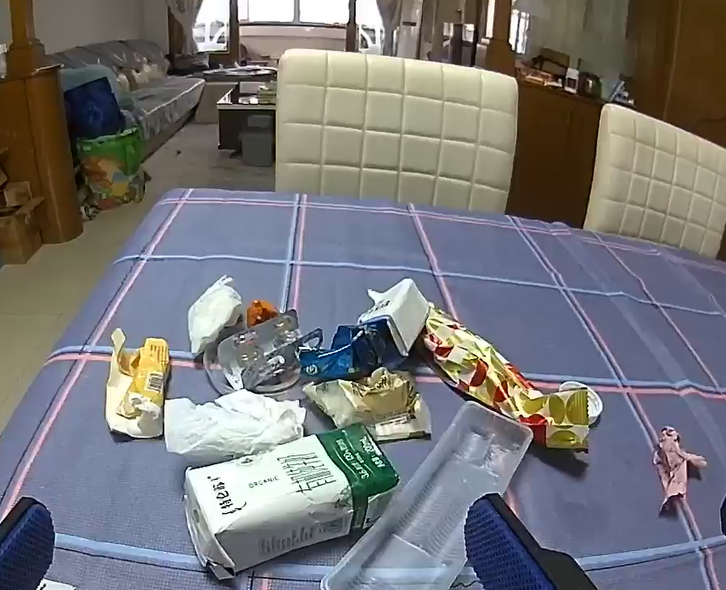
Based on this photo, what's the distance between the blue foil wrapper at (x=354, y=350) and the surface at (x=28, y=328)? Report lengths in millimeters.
1697

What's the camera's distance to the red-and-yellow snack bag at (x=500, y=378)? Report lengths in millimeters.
353

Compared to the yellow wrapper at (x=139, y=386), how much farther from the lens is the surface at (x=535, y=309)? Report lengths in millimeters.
201

